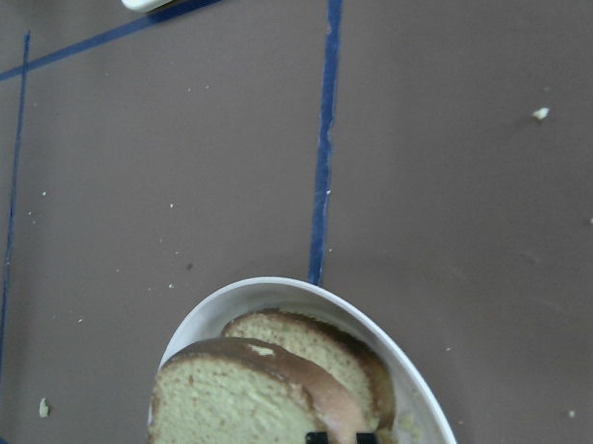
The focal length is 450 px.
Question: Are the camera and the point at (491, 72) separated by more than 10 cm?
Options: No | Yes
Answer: Yes

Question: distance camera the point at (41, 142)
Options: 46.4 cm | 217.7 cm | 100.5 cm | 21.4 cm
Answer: 46.4 cm

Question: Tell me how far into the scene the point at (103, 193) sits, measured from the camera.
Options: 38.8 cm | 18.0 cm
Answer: 38.8 cm

